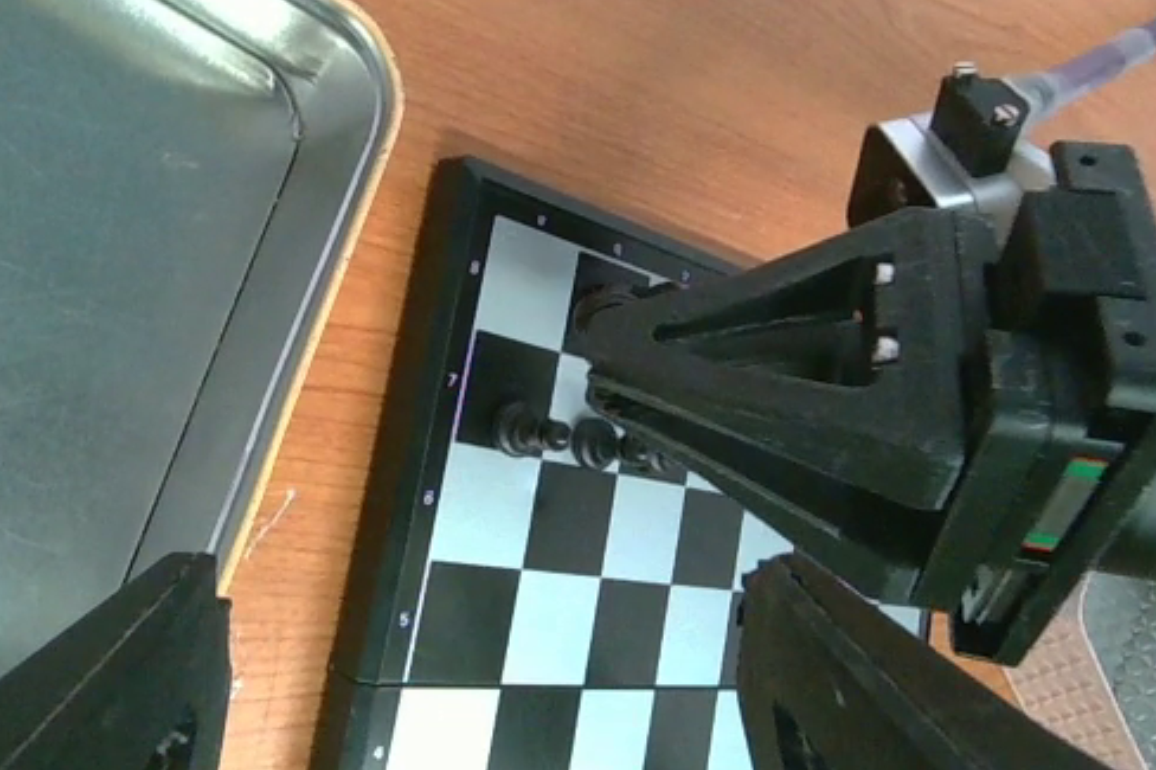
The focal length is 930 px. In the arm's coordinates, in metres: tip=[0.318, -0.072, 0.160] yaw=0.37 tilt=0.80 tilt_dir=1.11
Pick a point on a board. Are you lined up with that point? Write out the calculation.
Board: at (531, 685)
Where the gripper would land if lowered straight down: (105, 463)
Error right in the image ≈ 0.115 m
Error up in the image ≈ -0.070 m
Image right, in the arm's axes = (cos(yaw), sin(yaw)) = (cos(0.37), sin(0.37)) = (0.932, 0.362)
Image up, in the arm's axes = (-sin(yaw), cos(yaw)) = (-0.362, 0.932)
Move = error right × image right + error up × image up = 0.115 × (0.932, 0.362) + (-0.070) × (-0.362, 0.932) = (0.133, -0.024) m
New position = tip + move = (0.318, -0.072) + (0.133, -0.024) = (0.451, -0.096) m
Distance to move = √(0.133² + (-0.024)²) = 0.135 m
Lined up (within 0.02 m)? 0.135 ≥ 0.02, so no
